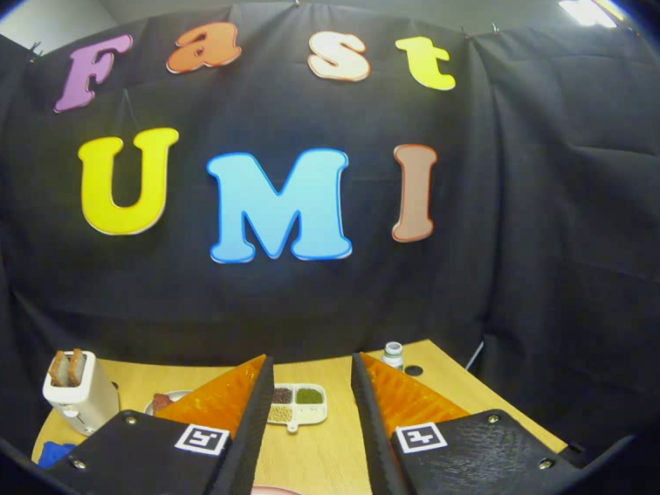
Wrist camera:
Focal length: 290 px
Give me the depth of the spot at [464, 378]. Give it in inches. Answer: 27.0 inches.
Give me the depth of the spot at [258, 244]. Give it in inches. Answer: 28.2 inches.
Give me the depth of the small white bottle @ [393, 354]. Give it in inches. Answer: 22.5 inches.
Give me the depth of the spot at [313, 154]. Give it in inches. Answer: 28.3 inches.
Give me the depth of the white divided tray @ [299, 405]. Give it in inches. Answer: 22.9 inches.
